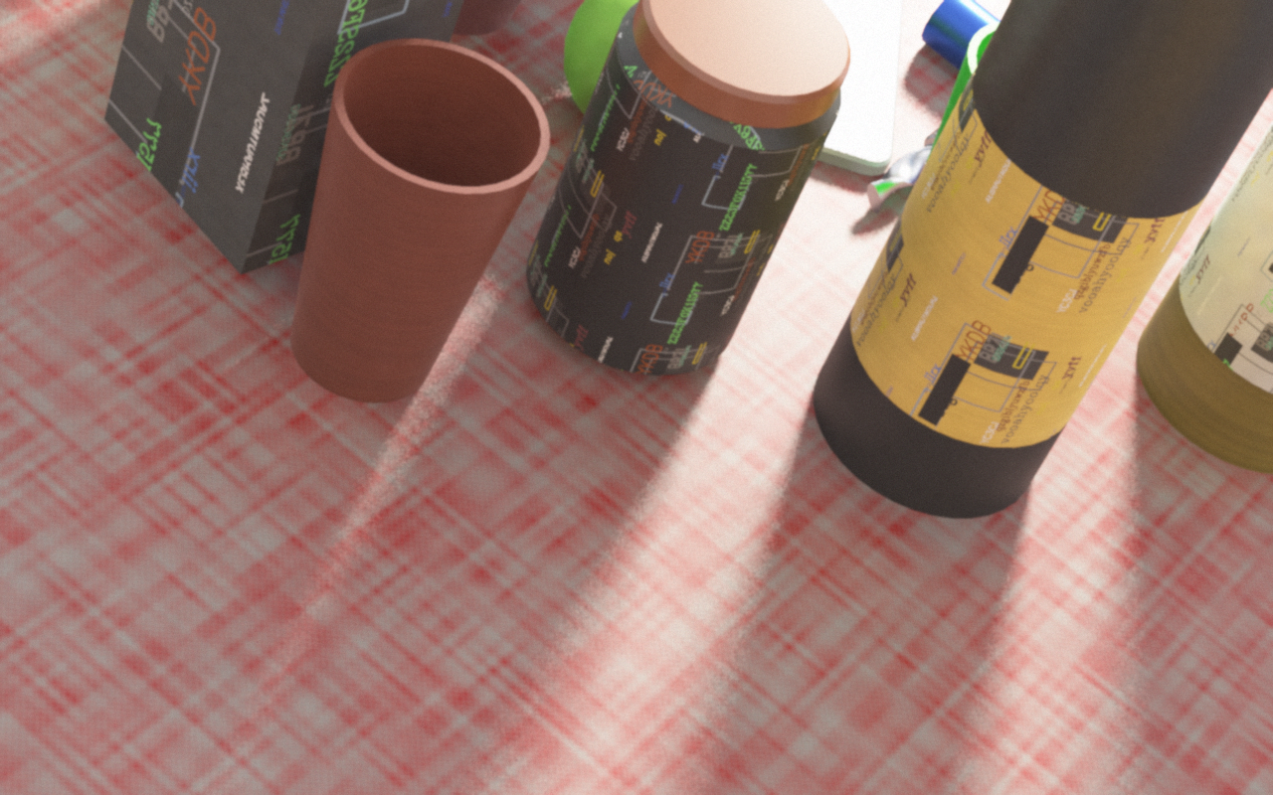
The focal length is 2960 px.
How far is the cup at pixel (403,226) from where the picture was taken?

It's roughly 94.6 centimetres from the lens.

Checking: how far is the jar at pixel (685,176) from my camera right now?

The jar at pixel (685,176) sits about 99.3 centimetres away.

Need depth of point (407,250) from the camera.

Estimated at 95.5 centimetres.

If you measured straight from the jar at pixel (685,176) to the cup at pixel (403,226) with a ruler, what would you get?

Approximately 10.4 centimetres.

